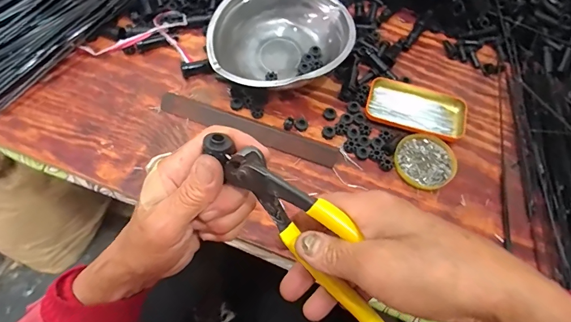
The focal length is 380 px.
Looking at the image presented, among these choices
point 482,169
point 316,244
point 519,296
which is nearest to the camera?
point 519,296

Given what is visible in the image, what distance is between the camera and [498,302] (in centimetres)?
17.5

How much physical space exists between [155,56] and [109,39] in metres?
0.08

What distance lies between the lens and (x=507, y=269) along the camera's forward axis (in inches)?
7.14

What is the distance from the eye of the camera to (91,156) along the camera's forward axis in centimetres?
52.8

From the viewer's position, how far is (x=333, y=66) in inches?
21.05

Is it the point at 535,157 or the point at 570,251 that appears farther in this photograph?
the point at 535,157

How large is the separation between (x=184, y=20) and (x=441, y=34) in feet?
1.46

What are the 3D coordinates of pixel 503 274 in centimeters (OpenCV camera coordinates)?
(10.3, 5.3, 18.0)

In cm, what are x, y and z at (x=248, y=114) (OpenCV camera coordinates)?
(-5.4, -6.9, 57.0)

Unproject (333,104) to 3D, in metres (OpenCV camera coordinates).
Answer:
(0.075, -0.088, 0.591)

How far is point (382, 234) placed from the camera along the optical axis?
0.21m

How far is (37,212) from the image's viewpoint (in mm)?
995

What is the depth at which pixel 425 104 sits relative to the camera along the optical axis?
59.6 centimetres

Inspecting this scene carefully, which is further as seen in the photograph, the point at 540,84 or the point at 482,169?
the point at 540,84

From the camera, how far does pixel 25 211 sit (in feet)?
3.24

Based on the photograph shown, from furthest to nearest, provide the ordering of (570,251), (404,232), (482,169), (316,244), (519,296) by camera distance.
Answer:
(482,169) → (570,251) → (316,244) → (404,232) → (519,296)

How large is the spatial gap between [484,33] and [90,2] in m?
0.67

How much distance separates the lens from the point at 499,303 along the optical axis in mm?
175

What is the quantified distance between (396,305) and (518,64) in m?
0.60

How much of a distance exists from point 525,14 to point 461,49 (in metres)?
0.13

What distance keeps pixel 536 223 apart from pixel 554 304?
1.308ft

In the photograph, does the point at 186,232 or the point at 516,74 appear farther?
the point at 516,74
